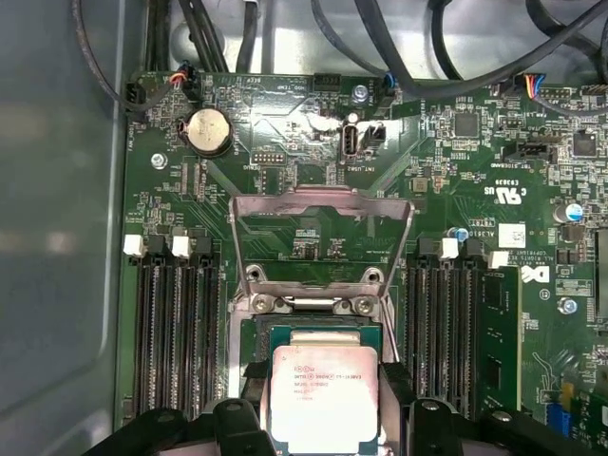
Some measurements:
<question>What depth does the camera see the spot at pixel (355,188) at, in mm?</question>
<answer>180 millimetres</answer>
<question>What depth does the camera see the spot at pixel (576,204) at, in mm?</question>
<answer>172 millimetres</answer>
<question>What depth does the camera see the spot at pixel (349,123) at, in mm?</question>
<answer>170 millimetres</answer>
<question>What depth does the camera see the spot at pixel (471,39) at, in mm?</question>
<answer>198 millimetres</answer>
